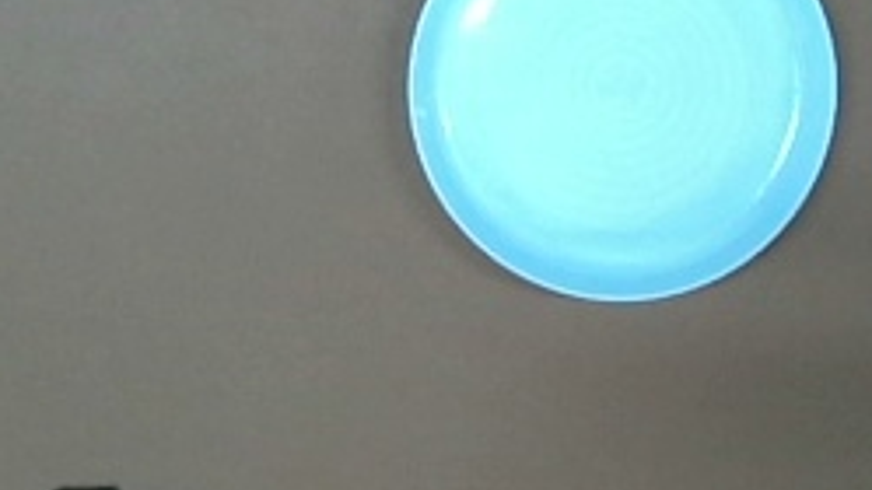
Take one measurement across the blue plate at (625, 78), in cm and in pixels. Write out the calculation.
Actual span: about 18.5 cm
Opposite edges: (411, 87), (835, 87)
Span in pixels = 835 - 411 = 424 px
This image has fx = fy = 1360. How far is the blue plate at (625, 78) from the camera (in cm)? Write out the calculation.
Depth = focal length * actual span / span in pixels = 1360 * 18.5 / 424 = 59.3 cm
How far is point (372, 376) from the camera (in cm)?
60.5
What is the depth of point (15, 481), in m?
0.598
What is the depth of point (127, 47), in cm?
60.2
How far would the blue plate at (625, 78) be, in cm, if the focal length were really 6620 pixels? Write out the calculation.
Depth = focal length * actual span / span in pixels = 6620 * 18.5 / 424 = 288.8 cm
